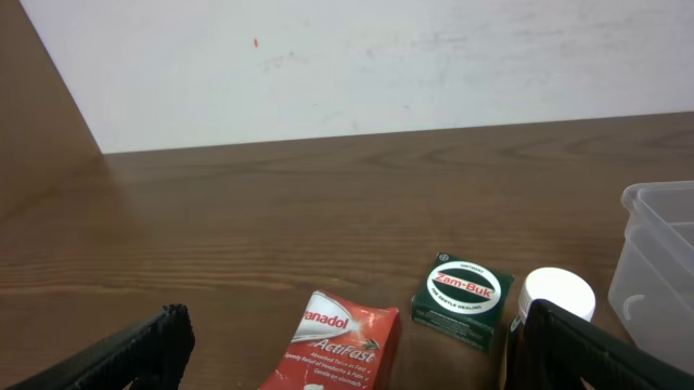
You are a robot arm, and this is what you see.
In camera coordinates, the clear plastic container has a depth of 22.2 cm.
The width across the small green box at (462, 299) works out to 6.0 cm.
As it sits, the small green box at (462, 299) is 2.7 cm tall.
